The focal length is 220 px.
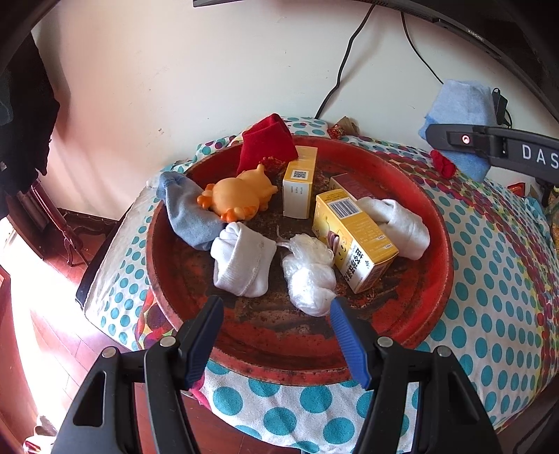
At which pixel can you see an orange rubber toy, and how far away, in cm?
[237,199], 19.3 cm

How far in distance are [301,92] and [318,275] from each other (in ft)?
1.321

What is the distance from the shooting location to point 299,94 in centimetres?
37.5

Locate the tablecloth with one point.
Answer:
[499, 279]

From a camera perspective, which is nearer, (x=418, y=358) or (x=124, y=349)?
(x=418, y=358)

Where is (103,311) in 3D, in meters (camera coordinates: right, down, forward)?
(-0.348, 0.142, 0.313)

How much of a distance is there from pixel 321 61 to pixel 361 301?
16.93 inches

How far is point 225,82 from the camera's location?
379 millimetres

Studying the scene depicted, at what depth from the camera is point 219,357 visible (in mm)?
119

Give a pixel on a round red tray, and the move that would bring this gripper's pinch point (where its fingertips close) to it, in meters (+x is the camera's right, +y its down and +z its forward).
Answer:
[436, 223], offset (0.182, -0.055, 0.062)

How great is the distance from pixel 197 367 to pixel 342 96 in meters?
0.482

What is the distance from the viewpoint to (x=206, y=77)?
1.220ft

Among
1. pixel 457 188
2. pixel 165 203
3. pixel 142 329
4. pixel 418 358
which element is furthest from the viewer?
pixel 457 188

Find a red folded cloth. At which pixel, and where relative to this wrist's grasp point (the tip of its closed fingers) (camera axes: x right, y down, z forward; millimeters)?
(265, 143), offset (-11, -140, 82)

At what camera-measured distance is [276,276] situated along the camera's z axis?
0.199 m

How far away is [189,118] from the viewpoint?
467mm

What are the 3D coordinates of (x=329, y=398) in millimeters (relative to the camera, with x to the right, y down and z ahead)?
(41, 119, 128)

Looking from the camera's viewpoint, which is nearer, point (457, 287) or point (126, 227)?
point (457, 287)

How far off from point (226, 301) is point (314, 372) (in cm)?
10.2

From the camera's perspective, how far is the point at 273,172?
0.234 metres

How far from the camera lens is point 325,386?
13.5cm
